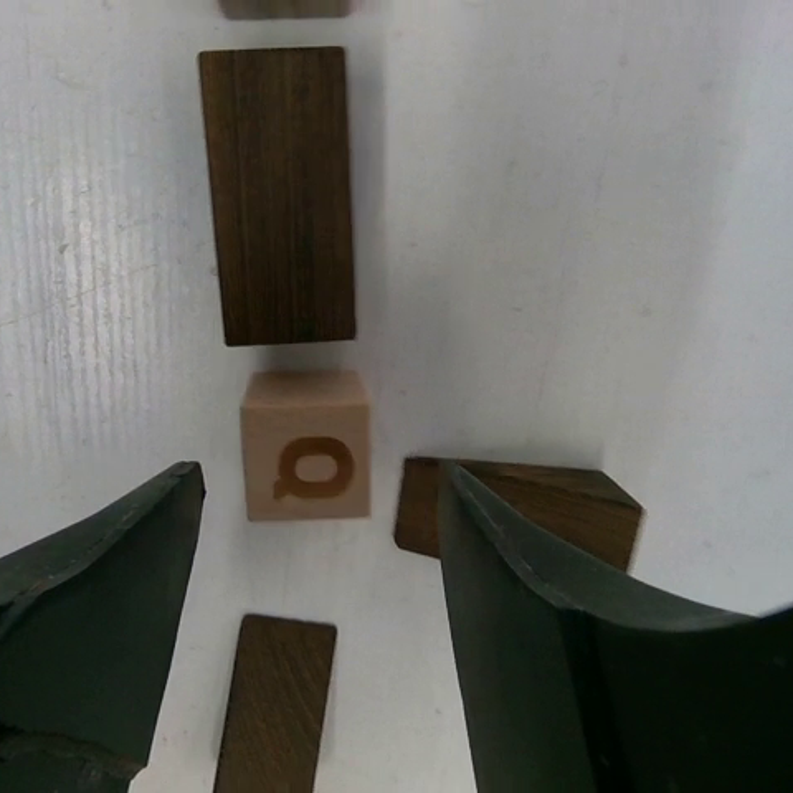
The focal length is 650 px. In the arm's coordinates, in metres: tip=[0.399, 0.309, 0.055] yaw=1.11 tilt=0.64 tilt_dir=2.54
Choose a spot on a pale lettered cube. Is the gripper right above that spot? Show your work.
Pale lettered cube: at (306, 420)
Where the gripper would land: (317, 472)
Gap right in the picture ≈ -0.003 m
Gap up in the picture ≈ 0.013 m
Picture right, in the arm's axes = (cos(yaw), sin(yaw)) = (cos(1.11), sin(1.11)) = (0.445, 0.896)
Picture up, in the arm's axes = (-sin(yaw), cos(yaw)) = (-0.896, 0.445)
Move = gap right × picture right + gap up × picture up = -0.003 × (0.445, 0.896) + 0.013 × (-0.896, 0.445) = (-0.013, 0.003) m
New position = tip + move = (0.399, 0.309) + (-0.013, 0.003) = (0.386, 0.312) m
Distance to move = √((-0.013)² + 0.003²) = 0.013 m
Lined up (within 0.02 m)? 0.013 < 0.02, so yes
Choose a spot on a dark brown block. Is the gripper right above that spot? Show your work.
Dark brown block: at (273, 103)
Where the gripper would land: (317, 472)
Gap right in the picture ≈ -0.009 m
Gap up in the picture ≈ 0.079 m
Picture right, in the arm's axes = (cos(yaw), sin(yaw)) = (cos(1.11), sin(1.11)) = (0.445, 0.896)
Picture up, in the arm's axes = (-sin(yaw), cos(yaw)) = (-0.896, 0.445)
Move = gap right × picture right + gap up × picture up = -0.009 × (0.445, 0.896) + 0.079 × (-0.896, 0.445) = (-0.075, 0.027) m
New position = tip + move = (0.399, 0.309) + (-0.075, 0.027) = (0.324, 0.336) m
Distance to move = √((-0.075)² + 0.027²) = 0.080 m
Lined up (within 0.02 m)? 0.080 ≥ 0.02, so no
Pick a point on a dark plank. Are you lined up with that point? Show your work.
Dark plank: at (284, 656)
Where the gripper would land: (317, 472)
Gap right in the picture ≈ -0.009 m
Gap up in the picture ≈ -0.069 m
Picture right, in the arm's axes = (cos(yaw), sin(yaw)) = (cos(1.11), sin(1.11)) = (0.445, 0.896)
Picture up, in the arm's axes = (-sin(yaw), cos(yaw)) = (-0.896, 0.445)
Move = gap right × picture right + gap up × picture up = -0.009 × (0.445, 0.896) + (-0.069) × (-0.896, 0.445) = (0.058, -0.039) m
New position = tip + move = (0.399, 0.309) + (0.058, -0.039) = (0.457, 0.270) m
Distance to move = √(0.058² + (-0.039)²) = 0.070 m
Lined up (within 0.02 m)? 0.070 ≥ 0.02, so no
